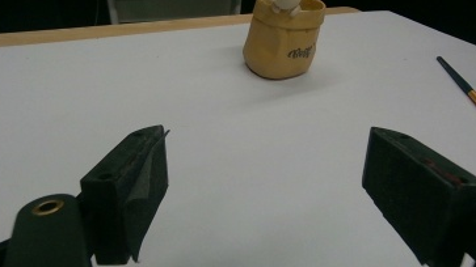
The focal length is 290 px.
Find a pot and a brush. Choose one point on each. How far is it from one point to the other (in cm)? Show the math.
Pot: pixel (282, 37), depth ≈ 29.7 cm
Brush: pixel (468, 89), depth ≈ 34.9 cm
Difference across the image ≈ 24.4 cm
Depth difference = 34.9 - 29.7 = 5.2 cm
Total distance = √(difference across the image² + depth difference²) = √(24.4² + 5.2²) = 24.9 cm
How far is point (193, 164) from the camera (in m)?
0.215
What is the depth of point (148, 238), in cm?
16.5
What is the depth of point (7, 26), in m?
1.359
